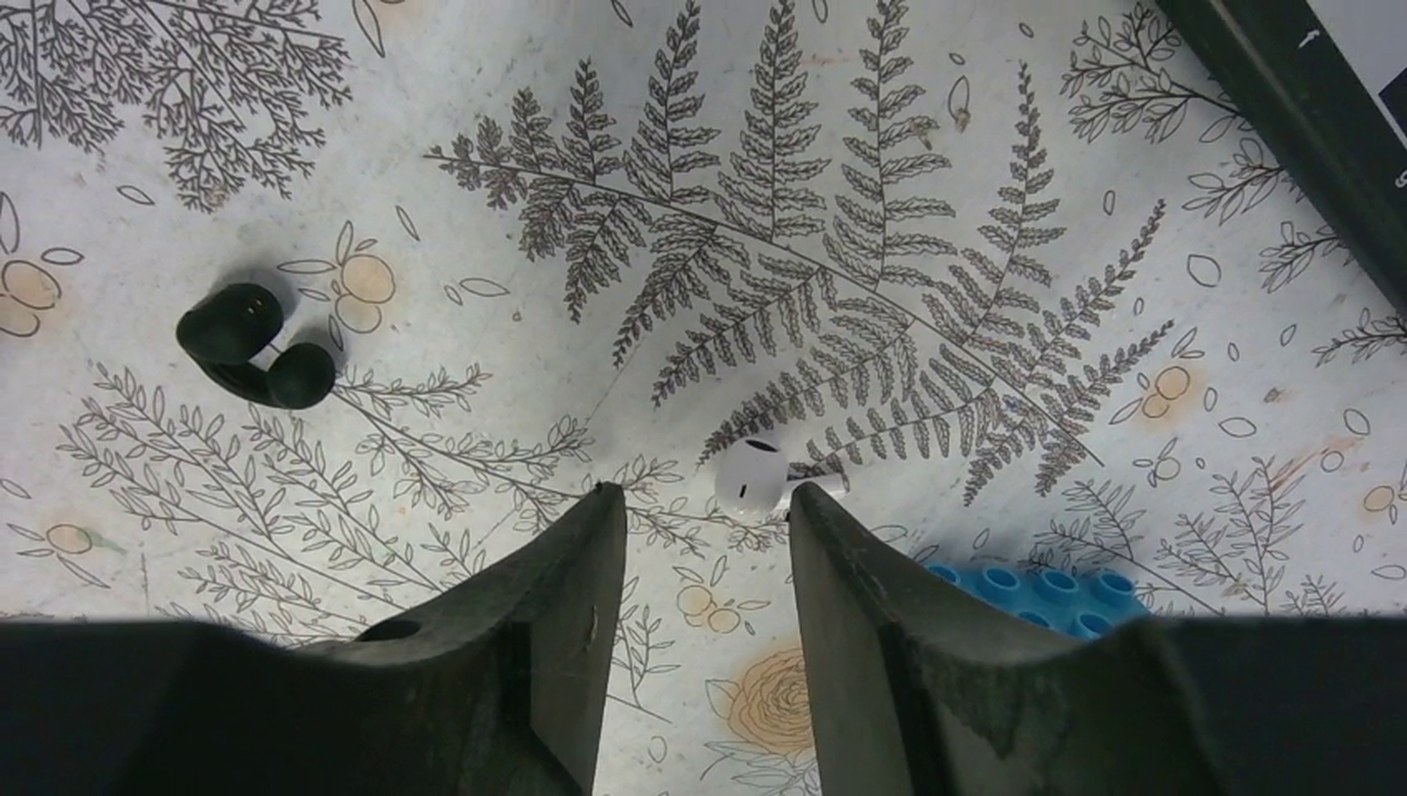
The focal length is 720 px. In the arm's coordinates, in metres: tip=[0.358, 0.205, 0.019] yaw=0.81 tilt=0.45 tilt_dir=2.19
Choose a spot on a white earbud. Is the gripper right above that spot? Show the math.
White earbud: at (754, 490)
Spot straight below the gripper: (700, 458)
Gap right in the picture ≈ 0.013 m
Gap up in the picture ≈ -0.010 m
Picture right, in the arm's axes = (cos(yaw), sin(yaw)) = (cos(0.81), sin(0.81)) = (0.689, 0.724)
Picture up, in the arm's axes = (-sin(yaw), cos(yaw)) = (-0.724, 0.689)
Move = gap right · picture right + gap up · picture up = 0.013 · (0.689, 0.724) + (-0.010) · (-0.724, 0.689) = (0.016, 0.003) m
New position = tip + move = (0.358, 0.205) + (0.016, 0.003) = (0.374, 0.208) m
Distance to move = √(0.016² + 0.003²) = 0.016 m
Lined up (within 0.02 m)? 0.016 < 0.02, so yes
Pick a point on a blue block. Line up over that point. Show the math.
Blue block: at (1082, 606)
Spot straight below the gripper: (700, 458)
Gap right in the picture ≈ 0.094 m
Gap up in the picture ≈ -0.041 m
Picture right, in the arm's axes = (cos(yaw), sin(yaw)) = (cos(0.81), sin(0.81)) = (0.689, 0.724)
Picture up, in the arm's axes = (-sin(yaw), cos(yaw)) = (-0.724, 0.689)
Move = gap right · picture right + gap up · picture up = 0.094 · (0.689, 0.724) + (-0.041) · (-0.724, 0.689) = (0.094, 0.040) m
New position = tip + move = (0.358, 0.205) + (0.094, 0.040) = (0.452, 0.245) m
Distance to move = √(0.094² + 0.040²) = 0.102 m
Lined up to begin with (within 0.02 m)? 0.102 ≥ 0.02, so no
